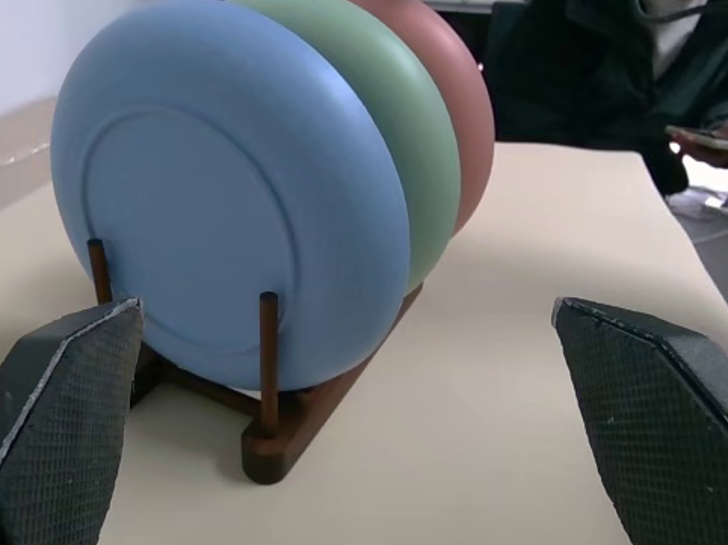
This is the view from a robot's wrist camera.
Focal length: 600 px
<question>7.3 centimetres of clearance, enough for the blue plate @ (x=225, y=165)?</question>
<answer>nope</answer>
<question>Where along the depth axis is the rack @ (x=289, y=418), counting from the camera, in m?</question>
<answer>0.286 metres</answer>
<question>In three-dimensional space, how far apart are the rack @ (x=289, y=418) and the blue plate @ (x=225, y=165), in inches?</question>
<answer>5.1 inches</answer>
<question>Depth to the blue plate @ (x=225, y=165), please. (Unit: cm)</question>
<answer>22.3 centimetres</answer>
